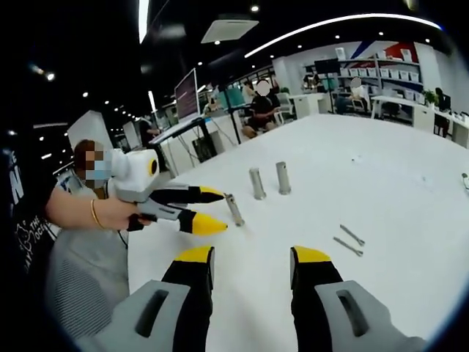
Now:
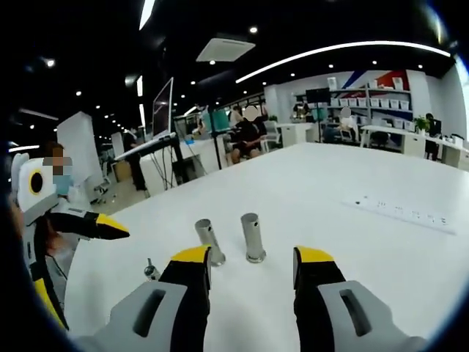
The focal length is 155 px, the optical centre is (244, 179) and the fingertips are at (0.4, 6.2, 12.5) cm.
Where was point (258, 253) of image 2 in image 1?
[286, 187]
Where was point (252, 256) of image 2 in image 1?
[282, 189]
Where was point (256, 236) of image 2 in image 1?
[284, 176]
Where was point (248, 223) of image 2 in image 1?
[279, 165]
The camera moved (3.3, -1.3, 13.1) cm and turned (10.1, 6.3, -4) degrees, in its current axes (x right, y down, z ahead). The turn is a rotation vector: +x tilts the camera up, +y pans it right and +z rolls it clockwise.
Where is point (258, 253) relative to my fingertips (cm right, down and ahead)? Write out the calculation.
Match in image 1: (286, 187)
Lens distortion: too large to triangulate
Depth by eye ≈ 17.1 cm
Right of the camera ≈ 1.7 cm
Down from the camera ≈ 8.9 cm
Offset = (right, down, depth) - fingertips = (1.7, 8.9, 17.1) - (0.4, 6.2, 12.5) = (1.3, 2.7, 4.6) cm
Would closing now pinch that exact spot? no
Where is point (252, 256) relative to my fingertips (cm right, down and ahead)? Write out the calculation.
Match in image 1: (282, 189)
Lens distortion: too large to triangulate
Depth by eye ≈ 17.1 cm
Right of the camera ≈ 1.0 cm
Down from the camera ≈ 9.3 cm
Offset = (right, down, depth) - fingertips = (1.0, 9.3, 17.1) - (0.4, 6.2, 12.5) = (0.6, 3.1, 4.6) cm
Would closing now pinch that exact spot? no
